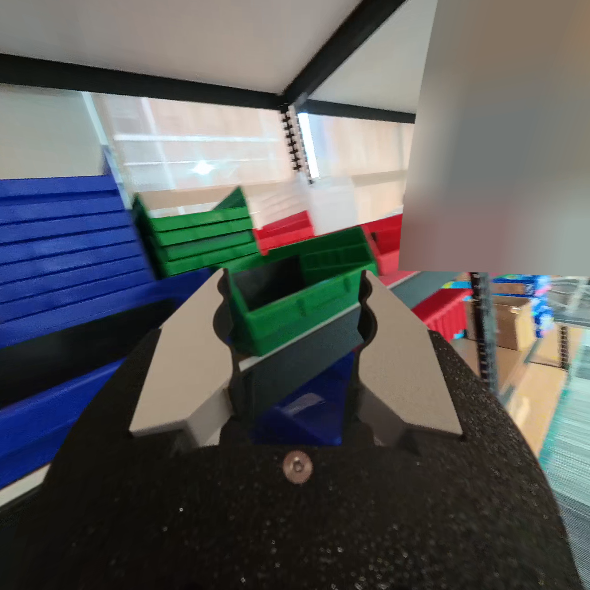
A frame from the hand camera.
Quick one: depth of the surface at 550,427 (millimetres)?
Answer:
1299
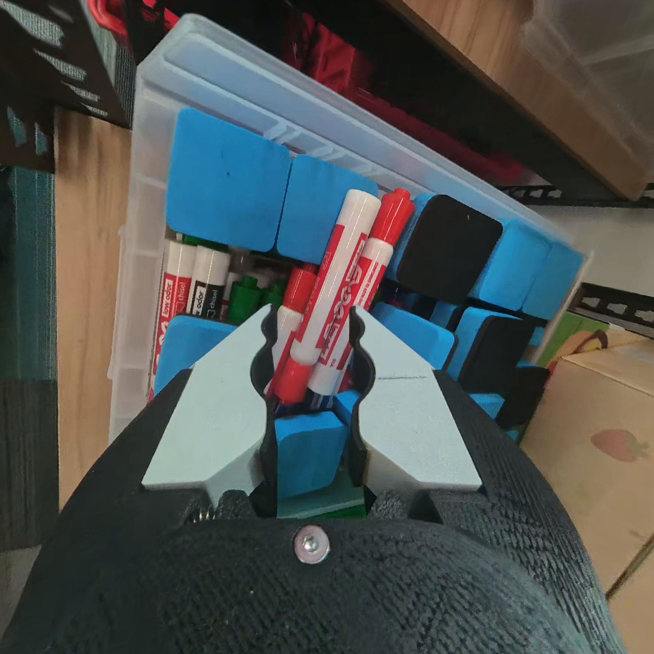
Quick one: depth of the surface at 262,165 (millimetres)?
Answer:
144
